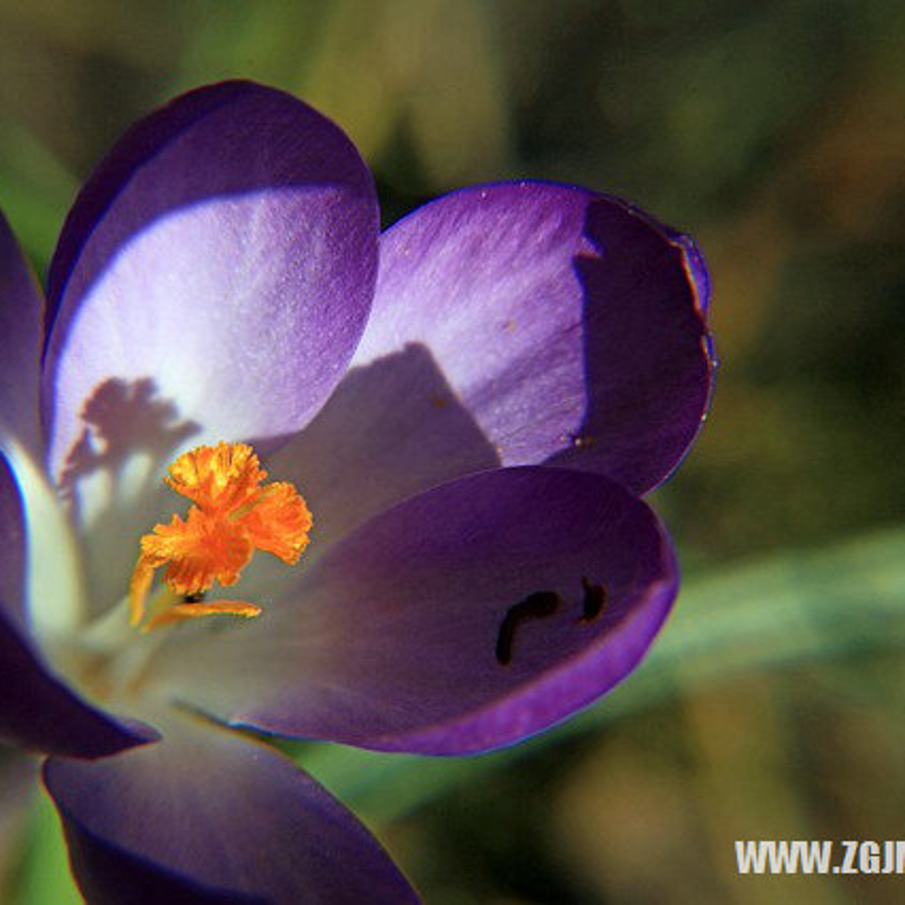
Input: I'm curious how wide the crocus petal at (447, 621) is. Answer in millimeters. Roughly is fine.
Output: The crocus petal at (447, 621): about 15 millimetres.
